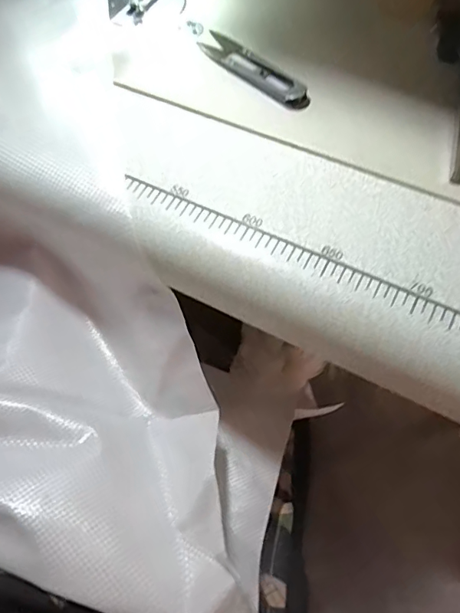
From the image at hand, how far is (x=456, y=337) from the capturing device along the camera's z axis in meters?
0.240

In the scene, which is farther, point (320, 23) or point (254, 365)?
point (254, 365)

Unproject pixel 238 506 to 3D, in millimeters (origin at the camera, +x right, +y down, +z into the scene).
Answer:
(6, 150, 357)

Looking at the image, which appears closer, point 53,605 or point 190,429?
point 53,605

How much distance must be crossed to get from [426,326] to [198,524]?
7.00 inches

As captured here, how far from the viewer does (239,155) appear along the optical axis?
11.83 inches

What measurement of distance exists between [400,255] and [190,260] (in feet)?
0.388

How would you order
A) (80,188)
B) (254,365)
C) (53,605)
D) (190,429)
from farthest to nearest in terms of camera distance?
(254,365), (190,429), (80,188), (53,605)

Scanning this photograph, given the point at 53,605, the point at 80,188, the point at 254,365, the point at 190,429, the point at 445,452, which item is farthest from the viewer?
the point at 445,452

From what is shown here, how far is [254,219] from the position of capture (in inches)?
10.95

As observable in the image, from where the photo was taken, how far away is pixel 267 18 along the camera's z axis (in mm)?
367

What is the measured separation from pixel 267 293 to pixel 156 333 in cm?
10.3

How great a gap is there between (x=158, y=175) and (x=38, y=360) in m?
0.155

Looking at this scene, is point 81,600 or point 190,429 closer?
point 81,600

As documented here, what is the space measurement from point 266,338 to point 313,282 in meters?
0.183

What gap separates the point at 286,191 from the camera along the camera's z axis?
0.286 m

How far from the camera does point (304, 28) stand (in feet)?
1.176

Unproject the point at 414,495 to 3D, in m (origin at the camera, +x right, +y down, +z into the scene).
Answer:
(0.254, 0.260, 0.653)

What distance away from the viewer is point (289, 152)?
30.1cm

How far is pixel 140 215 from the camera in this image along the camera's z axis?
0.935 feet

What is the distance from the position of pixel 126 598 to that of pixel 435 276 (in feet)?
0.792

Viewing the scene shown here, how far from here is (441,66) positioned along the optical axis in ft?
1.080

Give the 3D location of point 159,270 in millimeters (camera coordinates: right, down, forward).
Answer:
(-43, -22, 292)
